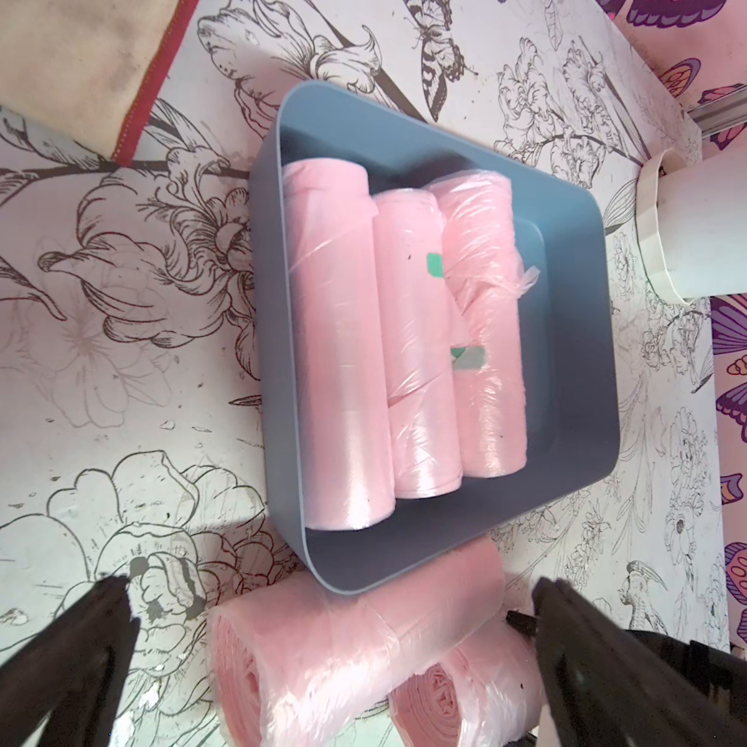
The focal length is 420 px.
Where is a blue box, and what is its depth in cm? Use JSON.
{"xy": [328, 122], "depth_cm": 17.9}
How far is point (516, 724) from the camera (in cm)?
19.7
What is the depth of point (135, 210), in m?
0.159
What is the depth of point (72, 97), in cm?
13.9
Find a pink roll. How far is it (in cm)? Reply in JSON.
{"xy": [312, 652], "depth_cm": 14.2}
